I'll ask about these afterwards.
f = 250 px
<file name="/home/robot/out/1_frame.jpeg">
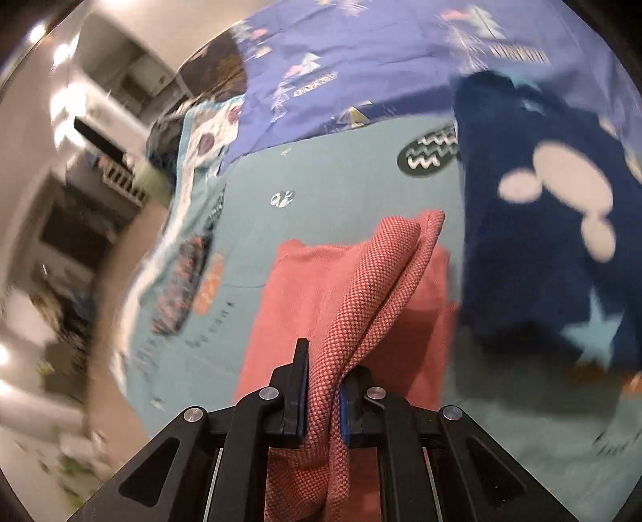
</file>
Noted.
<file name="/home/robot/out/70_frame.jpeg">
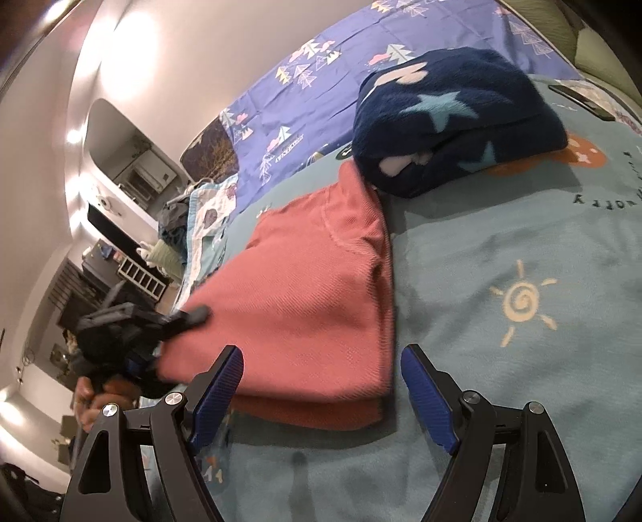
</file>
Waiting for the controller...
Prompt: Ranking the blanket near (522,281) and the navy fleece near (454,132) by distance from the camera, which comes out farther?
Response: Looks like the navy fleece.

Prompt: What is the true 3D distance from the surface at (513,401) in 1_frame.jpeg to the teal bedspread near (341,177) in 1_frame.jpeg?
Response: That's roughly 13.1 in.

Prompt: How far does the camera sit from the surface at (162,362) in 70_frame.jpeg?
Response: Around 6.9 in.

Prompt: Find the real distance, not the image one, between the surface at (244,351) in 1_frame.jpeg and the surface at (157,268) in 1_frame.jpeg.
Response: They're about 29.2 in apart.

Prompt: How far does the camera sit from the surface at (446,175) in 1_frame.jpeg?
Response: Estimated at 9.8 in.

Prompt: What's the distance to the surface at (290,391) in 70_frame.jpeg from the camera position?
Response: Looks like 4.8 in.

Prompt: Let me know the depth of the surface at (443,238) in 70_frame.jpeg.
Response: Roughly 6.6 in.

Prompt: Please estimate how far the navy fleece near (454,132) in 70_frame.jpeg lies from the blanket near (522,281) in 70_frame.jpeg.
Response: About 5.0 in.

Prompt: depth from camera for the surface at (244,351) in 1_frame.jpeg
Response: The depth is 11.1 in.

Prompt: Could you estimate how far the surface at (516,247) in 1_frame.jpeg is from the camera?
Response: Looks like 4.5 in.

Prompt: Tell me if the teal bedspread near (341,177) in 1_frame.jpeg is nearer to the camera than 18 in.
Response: Yes

